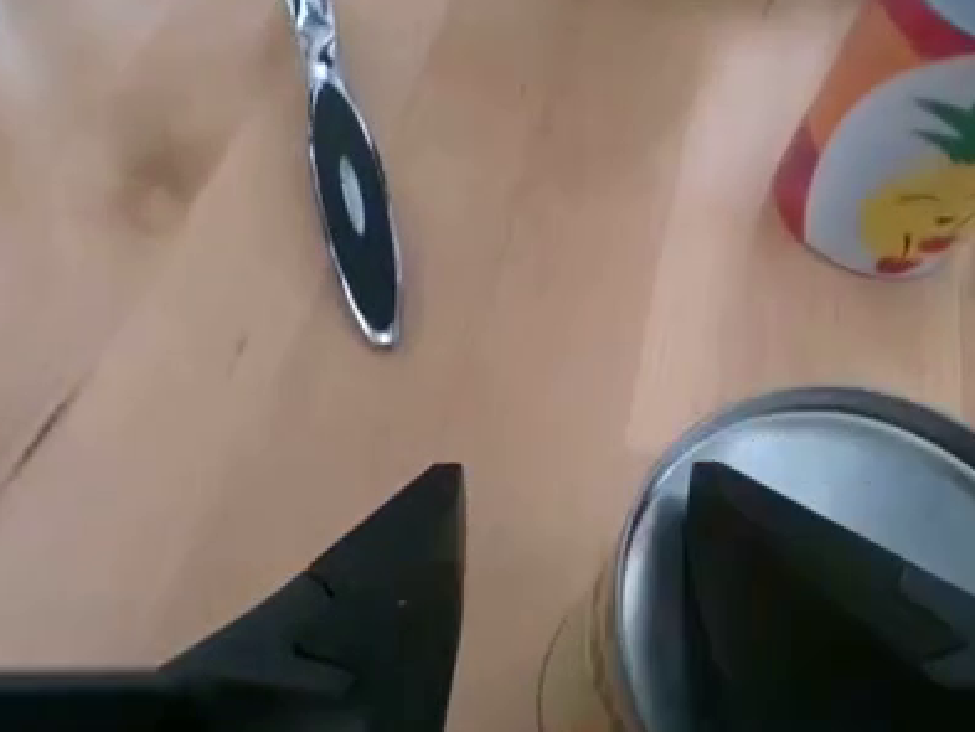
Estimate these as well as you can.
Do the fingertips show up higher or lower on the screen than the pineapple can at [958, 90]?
Lower
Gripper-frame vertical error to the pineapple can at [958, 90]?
Up 0.051 m
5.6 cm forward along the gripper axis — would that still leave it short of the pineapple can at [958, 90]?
Yes
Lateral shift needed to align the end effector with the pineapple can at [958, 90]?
Right 0.096 m
